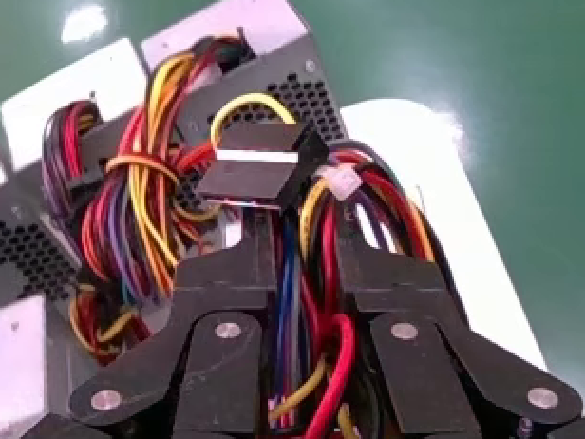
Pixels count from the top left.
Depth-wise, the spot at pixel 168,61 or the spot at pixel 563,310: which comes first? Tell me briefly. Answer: It looks like the spot at pixel 168,61 is nearer.
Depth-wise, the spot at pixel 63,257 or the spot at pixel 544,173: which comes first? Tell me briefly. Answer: It looks like the spot at pixel 63,257 is nearer.
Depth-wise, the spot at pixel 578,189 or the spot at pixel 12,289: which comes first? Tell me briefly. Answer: It looks like the spot at pixel 12,289 is nearer.
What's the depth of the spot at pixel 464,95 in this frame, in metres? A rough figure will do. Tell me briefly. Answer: The spot at pixel 464,95 sits about 1.30 m away.
